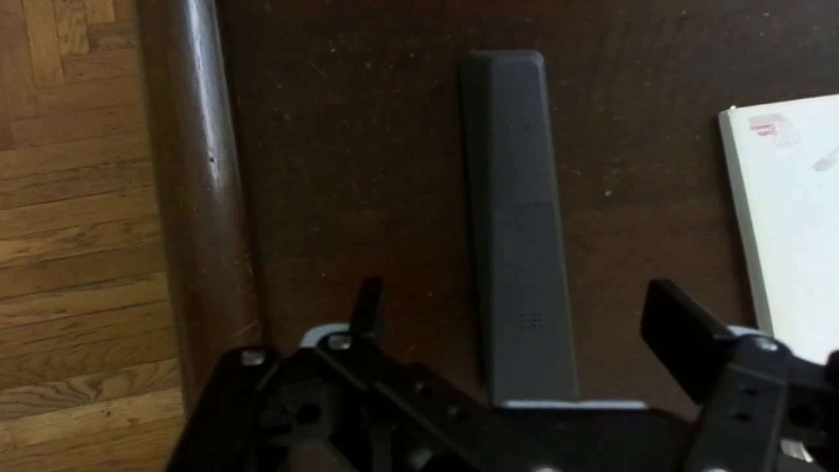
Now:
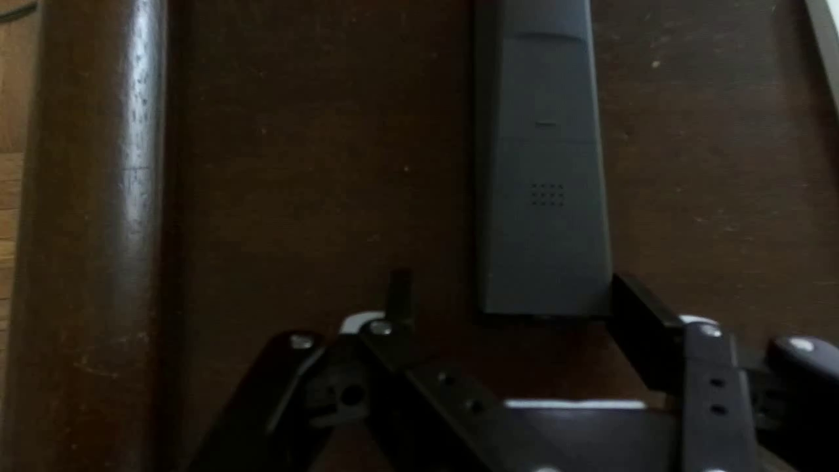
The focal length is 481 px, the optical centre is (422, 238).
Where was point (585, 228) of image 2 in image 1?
[557, 340]
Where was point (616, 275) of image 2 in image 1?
moved
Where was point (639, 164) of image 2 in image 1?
[595, 275]
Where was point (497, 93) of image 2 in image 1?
[493, 247]
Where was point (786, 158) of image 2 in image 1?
[699, 260]
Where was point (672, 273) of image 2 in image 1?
[617, 352]
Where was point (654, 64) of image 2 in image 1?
[606, 193]
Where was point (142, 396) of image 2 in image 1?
out of view
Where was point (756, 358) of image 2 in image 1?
on the gripper
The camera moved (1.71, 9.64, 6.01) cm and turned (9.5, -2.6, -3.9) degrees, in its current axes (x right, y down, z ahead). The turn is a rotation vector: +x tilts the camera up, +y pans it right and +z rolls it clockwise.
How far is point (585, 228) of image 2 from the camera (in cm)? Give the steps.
Same point in image 1: (557, 340)
Lens distortion: small
Corrected for the turn = (557, 340) rotated by (-9.5, 2.6, 3.9) degrees = (578, 440)
Disparity in y = 440 - 228 = 212 px
Pixels from centre = 440 - 238 = 202 px
Depth = (focal length * move down - pixels from centre * move ahead) / disparity = (481 * 9.64 - 202 * 6.01) / 212 = (4636.84 - 1214.02) / 212 = 3422.82 / 212 = 16.1 cm
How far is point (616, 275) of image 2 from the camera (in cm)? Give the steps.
Same point in image 1: it moved, so can't triangulate
Depth ≈ 16.2 cm
